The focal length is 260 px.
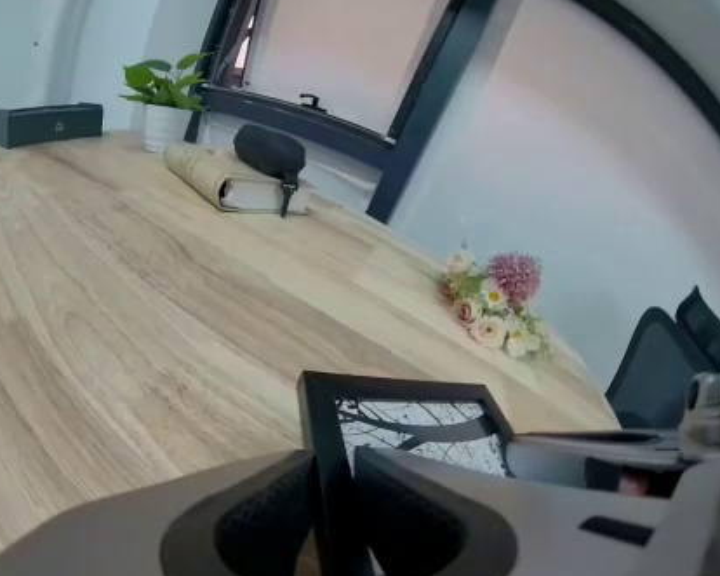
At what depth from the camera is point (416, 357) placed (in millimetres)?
209

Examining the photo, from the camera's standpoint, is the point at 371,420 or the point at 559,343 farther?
the point at 559,343

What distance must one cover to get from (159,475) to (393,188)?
2.766 feet

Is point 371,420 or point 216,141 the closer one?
point 371,420

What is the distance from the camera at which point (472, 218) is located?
2.840 feet

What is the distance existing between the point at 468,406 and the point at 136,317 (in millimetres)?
209

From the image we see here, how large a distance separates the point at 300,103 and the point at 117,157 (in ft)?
2.629

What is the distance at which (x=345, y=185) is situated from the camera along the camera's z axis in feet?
2.972

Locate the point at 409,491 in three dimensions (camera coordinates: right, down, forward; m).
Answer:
(0.016, 0.061, 0.065)

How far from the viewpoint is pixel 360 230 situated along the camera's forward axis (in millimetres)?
457

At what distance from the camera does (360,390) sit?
0.419 feet

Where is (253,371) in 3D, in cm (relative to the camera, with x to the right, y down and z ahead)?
(-5.8, 4.5, 13.0)

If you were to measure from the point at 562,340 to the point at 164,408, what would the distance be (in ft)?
2.269

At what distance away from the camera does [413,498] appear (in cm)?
6.3

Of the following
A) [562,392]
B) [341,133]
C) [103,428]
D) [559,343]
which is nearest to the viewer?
[103,428]

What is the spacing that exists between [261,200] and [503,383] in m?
0.355

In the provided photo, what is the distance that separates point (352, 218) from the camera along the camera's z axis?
0.514 metres

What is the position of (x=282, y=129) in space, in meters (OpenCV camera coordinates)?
(-0.261, -0.572, 0.860)

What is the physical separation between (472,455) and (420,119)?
2.736ft

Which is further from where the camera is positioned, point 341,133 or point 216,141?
point 216,141

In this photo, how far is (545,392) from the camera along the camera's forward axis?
0.265 m

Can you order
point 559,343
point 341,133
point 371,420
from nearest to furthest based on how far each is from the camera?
point 371,420, point 559,343, point 341,133

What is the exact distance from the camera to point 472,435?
0.136m
